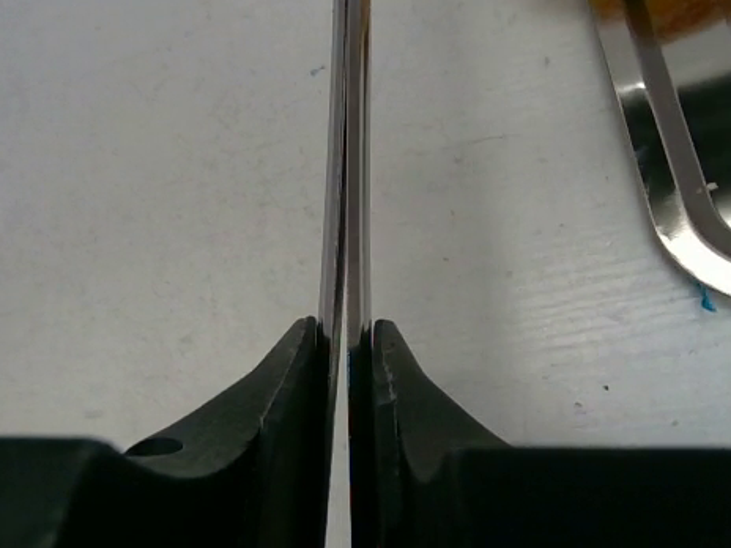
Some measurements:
What distance separates the spot at 687,293 from the camera? (Unit: millimeters) A rough figure will do.
Answer: Approximately 196 mm.
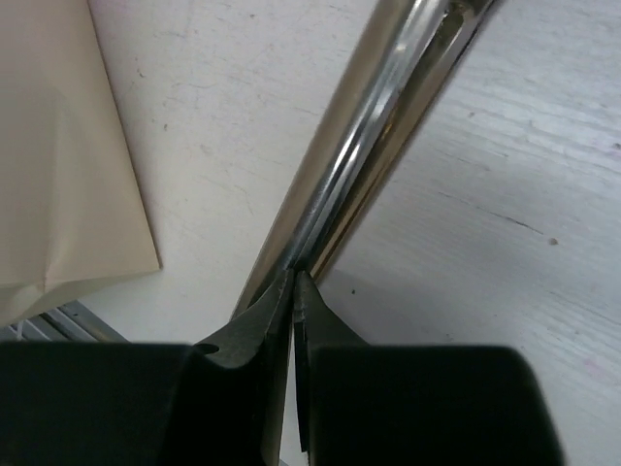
What distance separates the spot at 462,315 from the camera? (Unit: millimeters) A rough figure will do.
Answer: Approximately 146 mm.
